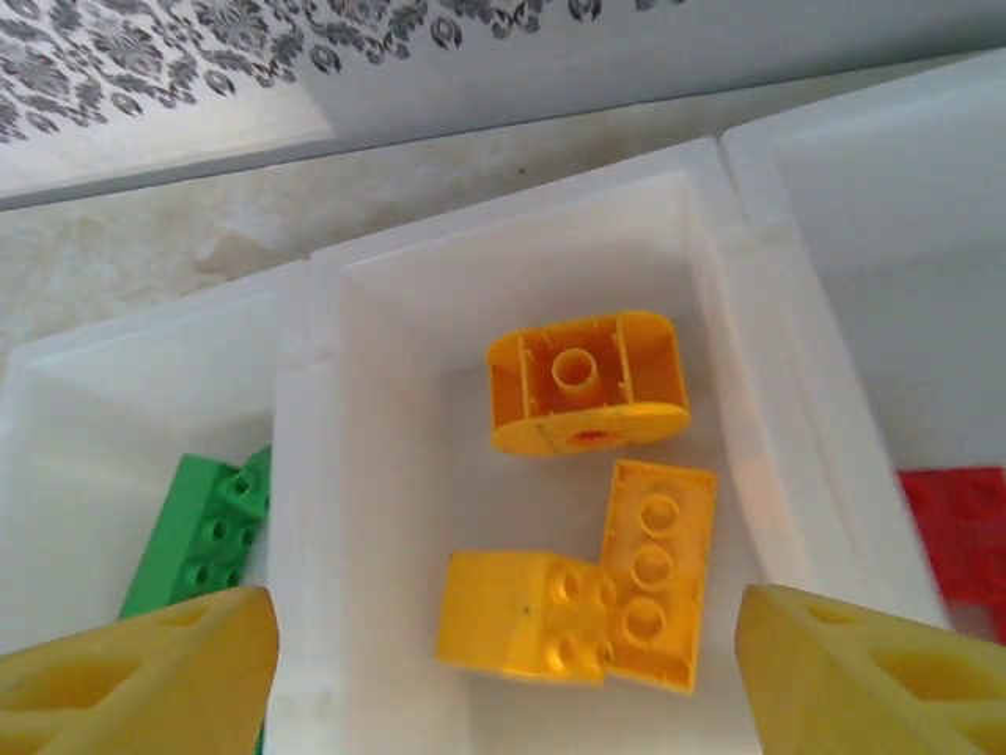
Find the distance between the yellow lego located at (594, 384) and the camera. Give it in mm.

It's roughly 185 millimeters from the lens.

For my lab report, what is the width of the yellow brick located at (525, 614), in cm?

About 3.3 centimeters, judging by the image.

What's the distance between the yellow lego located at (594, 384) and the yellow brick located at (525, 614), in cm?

Straight line: 6.8 centimeters.

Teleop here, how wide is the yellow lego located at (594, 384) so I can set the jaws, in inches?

1.6 inches or so.

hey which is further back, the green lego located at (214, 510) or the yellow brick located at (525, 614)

The green lego, by depth.

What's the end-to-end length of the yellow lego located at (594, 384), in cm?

It measures roughly 5.9 centimeters.

